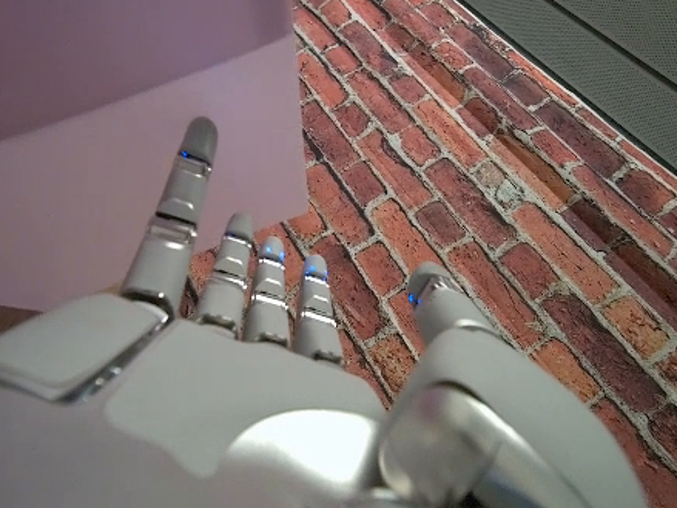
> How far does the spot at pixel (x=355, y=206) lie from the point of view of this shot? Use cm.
67.8 cm
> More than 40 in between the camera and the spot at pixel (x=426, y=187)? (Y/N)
N
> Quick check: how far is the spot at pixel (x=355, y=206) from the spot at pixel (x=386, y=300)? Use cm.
18.3 cm
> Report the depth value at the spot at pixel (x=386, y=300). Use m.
0.606 m
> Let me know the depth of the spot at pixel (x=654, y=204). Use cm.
65.8 cm
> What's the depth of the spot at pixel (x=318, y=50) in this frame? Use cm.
85.7 cm
